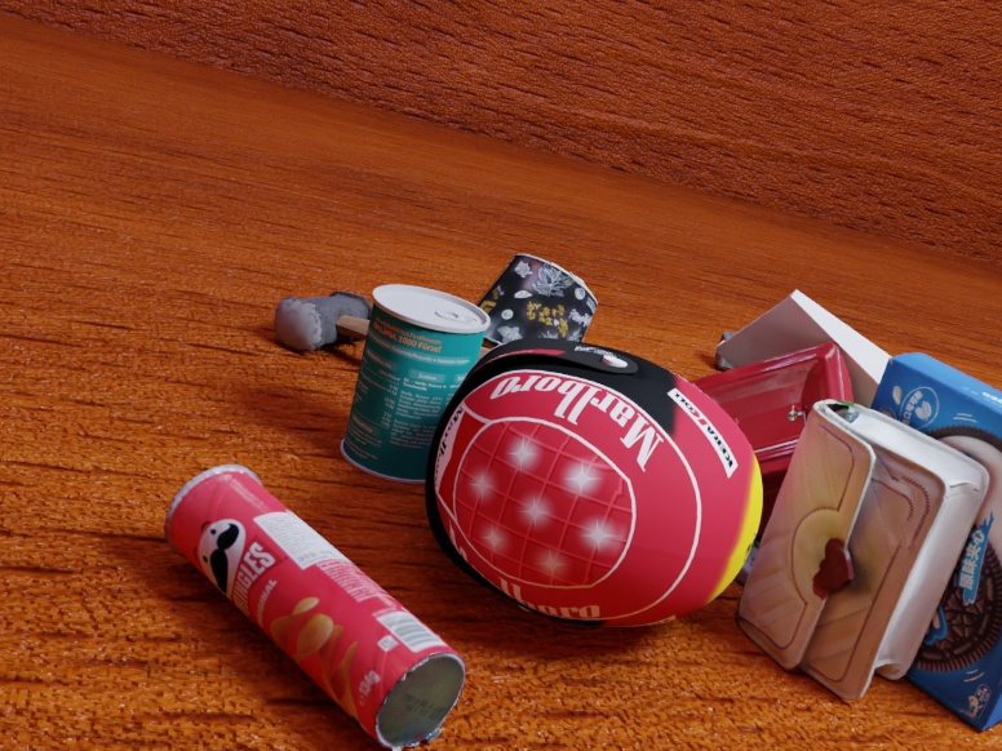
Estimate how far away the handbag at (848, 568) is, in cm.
90.9
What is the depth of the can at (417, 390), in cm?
102.5
